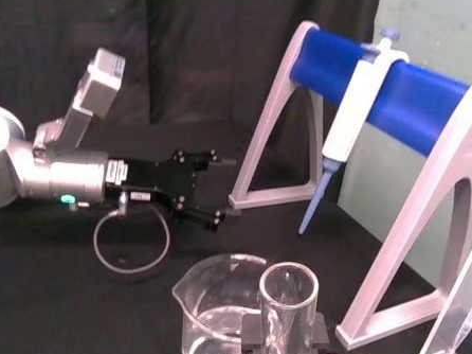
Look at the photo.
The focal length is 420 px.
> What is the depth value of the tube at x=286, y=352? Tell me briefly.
Approximately 13.6 cm.
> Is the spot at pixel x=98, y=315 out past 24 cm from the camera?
yes
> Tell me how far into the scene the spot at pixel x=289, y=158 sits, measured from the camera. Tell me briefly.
It's about 102.0 cm away.
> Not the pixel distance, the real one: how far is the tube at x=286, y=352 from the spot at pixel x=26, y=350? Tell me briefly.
Best guess: 34.4 cm.
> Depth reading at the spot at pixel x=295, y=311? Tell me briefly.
The camera is 12.7 cm from the spot at pixel x=295, y=311.
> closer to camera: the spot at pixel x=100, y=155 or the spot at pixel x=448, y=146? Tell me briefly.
The spot at pixel x=448, y=146.
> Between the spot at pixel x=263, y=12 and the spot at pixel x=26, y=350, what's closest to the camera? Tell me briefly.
The spot at pixel x=26, y=350, it seems.
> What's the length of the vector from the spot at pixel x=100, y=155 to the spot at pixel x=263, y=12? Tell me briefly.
Around 56.5 cm.
